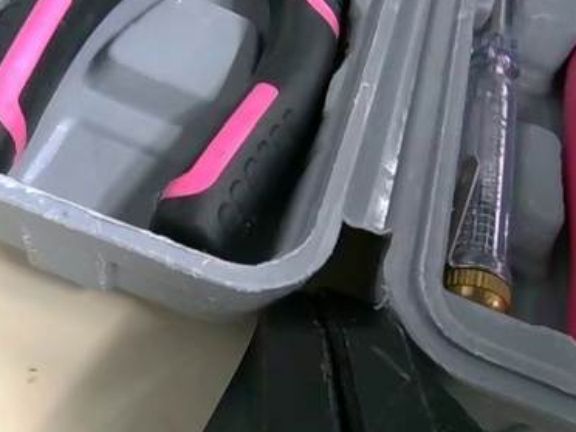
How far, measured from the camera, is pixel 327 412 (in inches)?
2.48

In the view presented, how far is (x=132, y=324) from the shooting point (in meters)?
0.093

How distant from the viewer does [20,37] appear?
8.9 cm

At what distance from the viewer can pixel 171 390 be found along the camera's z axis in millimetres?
90

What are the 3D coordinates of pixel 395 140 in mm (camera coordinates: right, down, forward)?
(17, -12, 99)

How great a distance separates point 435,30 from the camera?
0.123m

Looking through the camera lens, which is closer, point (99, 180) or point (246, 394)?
point (246, 394)

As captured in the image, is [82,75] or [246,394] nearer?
[246,394]

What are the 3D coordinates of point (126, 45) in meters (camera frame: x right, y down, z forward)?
(-0.028, -0.029, 0.106)

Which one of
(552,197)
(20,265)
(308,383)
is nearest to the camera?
(308,383)

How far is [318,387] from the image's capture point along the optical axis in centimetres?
6.6

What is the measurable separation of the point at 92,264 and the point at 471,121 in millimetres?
77

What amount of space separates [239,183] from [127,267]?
2.0cm

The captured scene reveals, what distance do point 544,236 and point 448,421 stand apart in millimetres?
62

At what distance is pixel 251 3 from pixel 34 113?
2.11 inches

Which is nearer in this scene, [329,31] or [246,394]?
[246,394]

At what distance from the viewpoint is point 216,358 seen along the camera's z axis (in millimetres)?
94

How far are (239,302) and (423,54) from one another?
0.063 metres

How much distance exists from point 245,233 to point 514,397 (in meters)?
0.043

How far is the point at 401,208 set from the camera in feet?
0.297

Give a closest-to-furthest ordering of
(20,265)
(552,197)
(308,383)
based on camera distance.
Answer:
1. (308,383)
2. (20,265)
3. (552,197)

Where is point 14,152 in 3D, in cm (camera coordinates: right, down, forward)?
(-3.9, -0.9, 8.6)

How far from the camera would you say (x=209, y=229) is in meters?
0.083
